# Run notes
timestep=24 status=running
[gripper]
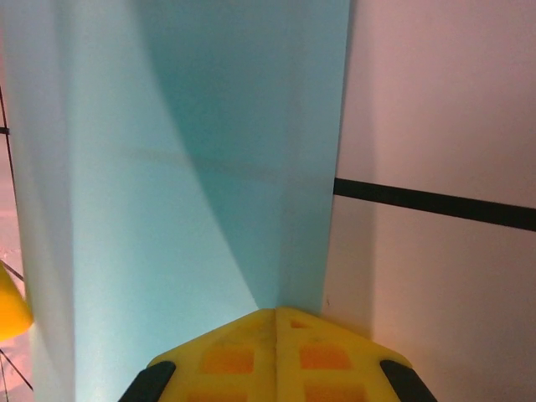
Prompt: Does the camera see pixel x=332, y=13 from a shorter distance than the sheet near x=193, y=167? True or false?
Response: true

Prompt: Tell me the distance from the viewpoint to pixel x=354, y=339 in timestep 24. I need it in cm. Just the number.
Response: 7.1

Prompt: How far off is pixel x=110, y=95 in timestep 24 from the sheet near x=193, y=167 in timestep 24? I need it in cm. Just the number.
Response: 5.0

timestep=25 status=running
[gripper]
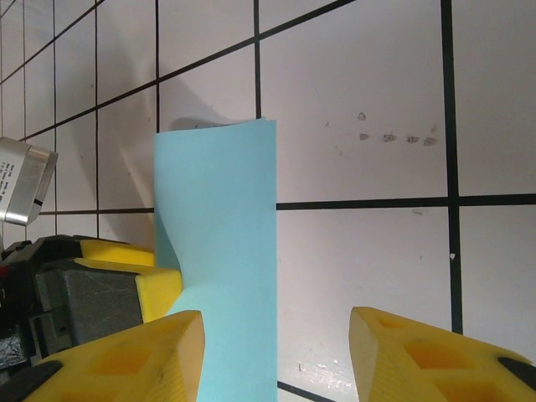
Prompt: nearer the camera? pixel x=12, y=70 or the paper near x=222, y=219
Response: paper near x=222, y=219

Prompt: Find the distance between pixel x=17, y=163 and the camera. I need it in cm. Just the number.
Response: 17.3

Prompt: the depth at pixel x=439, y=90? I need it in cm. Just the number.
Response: 13.6

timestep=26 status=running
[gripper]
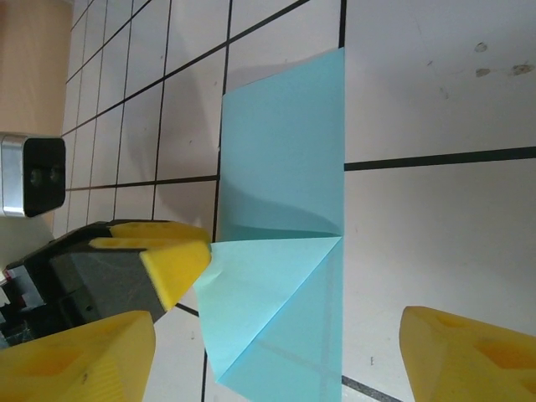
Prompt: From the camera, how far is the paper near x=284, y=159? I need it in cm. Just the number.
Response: 19.1

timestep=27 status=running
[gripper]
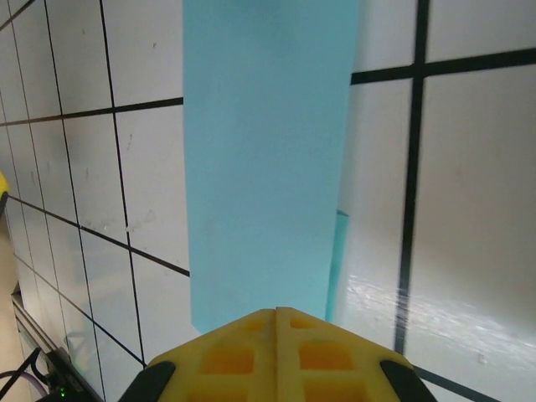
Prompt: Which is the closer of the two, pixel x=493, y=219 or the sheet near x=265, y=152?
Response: pixel x=493, y=219

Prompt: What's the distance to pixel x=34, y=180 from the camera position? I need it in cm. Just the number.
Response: 38.1

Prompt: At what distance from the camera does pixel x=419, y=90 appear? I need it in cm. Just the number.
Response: 9.9

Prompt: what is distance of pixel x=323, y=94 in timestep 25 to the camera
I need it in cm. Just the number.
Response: 16.8

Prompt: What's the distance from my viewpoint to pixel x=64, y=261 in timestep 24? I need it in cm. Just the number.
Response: 17.7

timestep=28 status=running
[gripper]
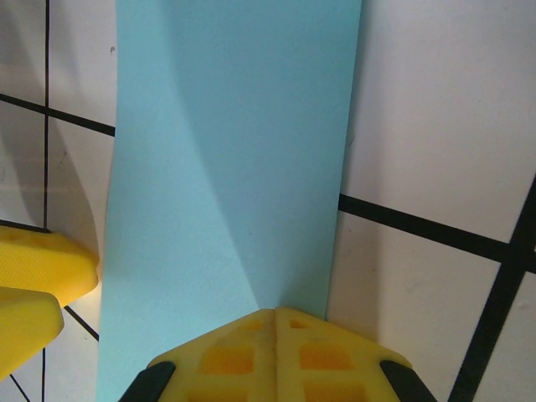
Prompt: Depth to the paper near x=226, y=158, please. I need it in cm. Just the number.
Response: 10.0

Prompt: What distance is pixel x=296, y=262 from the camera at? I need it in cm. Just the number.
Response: 9.0

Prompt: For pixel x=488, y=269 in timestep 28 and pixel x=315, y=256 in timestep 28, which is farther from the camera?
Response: pixel x=315, y=256 in timestep 28

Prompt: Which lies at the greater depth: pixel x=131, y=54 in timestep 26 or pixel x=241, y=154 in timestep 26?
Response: pixel x=131, y=54 in timestep 26

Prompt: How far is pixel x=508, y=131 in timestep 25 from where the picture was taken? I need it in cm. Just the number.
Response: 12.2

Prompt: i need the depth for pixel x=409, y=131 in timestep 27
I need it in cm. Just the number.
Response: 10.3

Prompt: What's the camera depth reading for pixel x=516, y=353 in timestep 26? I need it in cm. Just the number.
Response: 6.9

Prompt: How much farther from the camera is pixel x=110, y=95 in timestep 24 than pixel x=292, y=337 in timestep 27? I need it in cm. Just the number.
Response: 5.0

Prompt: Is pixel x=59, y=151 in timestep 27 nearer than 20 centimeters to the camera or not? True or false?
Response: false

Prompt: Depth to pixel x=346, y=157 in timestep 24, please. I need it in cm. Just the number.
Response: 7.5

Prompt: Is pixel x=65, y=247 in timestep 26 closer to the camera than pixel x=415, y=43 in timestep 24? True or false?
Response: false

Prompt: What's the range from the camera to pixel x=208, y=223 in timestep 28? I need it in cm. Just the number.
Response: 10.7

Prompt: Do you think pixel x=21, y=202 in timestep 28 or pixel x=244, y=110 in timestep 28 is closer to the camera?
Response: pixel x=244, y=110 in timestep 28

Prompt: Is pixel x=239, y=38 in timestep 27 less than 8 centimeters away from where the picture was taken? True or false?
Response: false

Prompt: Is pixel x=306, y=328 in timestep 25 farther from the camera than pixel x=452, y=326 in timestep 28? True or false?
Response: true

